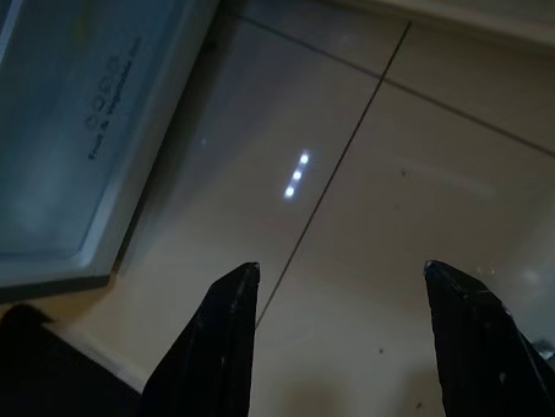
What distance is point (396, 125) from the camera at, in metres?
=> 0.62 m.
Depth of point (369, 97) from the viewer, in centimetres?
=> 63 cm.
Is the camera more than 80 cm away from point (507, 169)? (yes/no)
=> No.
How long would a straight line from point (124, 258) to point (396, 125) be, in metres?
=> 0.43 m.
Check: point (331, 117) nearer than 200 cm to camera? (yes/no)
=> Yes.
